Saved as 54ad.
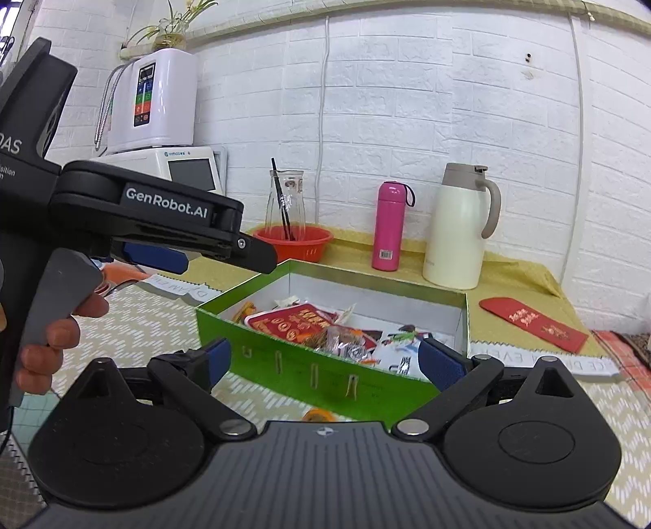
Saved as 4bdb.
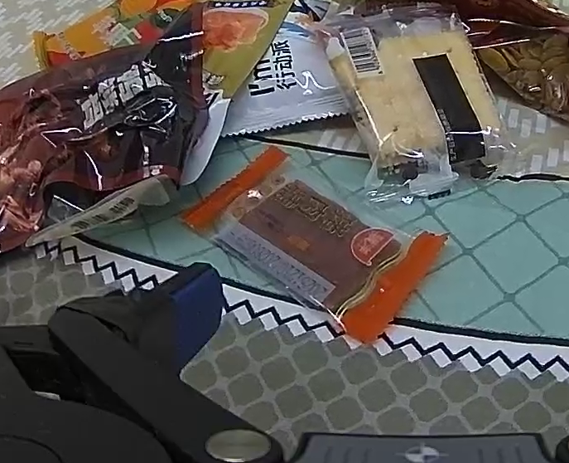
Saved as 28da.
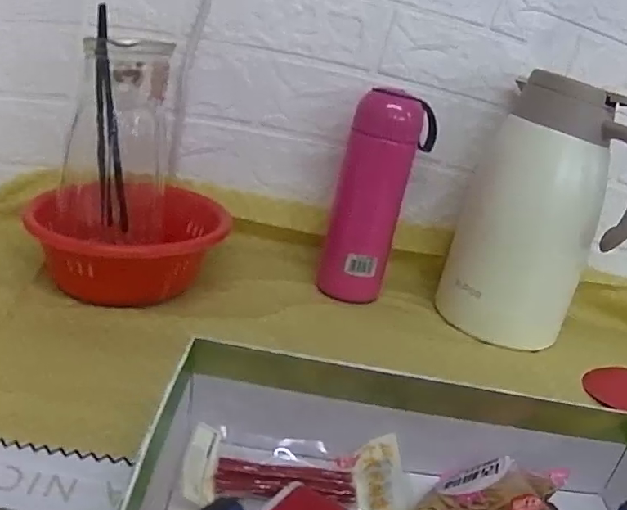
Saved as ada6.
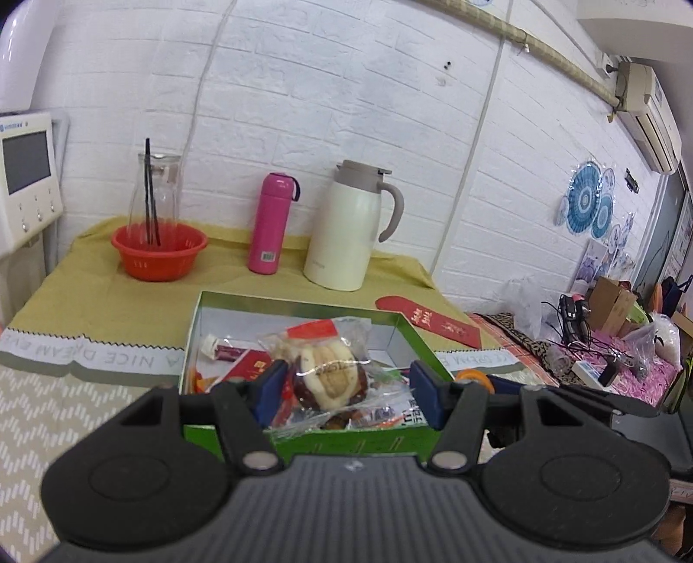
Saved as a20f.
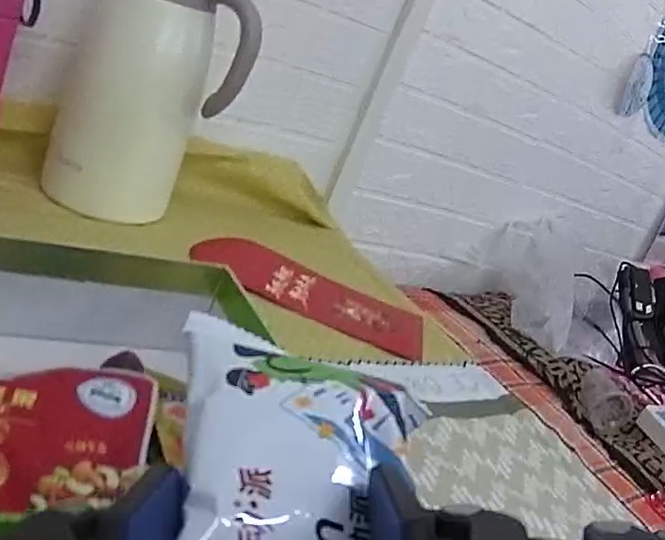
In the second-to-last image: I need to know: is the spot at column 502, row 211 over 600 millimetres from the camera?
Yep.

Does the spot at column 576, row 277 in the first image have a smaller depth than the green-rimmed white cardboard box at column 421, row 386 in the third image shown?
Nope.

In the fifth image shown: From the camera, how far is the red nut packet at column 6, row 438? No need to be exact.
262 millimetres.

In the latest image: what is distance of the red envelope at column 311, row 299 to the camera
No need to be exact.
619 millimetres.

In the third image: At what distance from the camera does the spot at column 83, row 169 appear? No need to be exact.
477 millimetres.

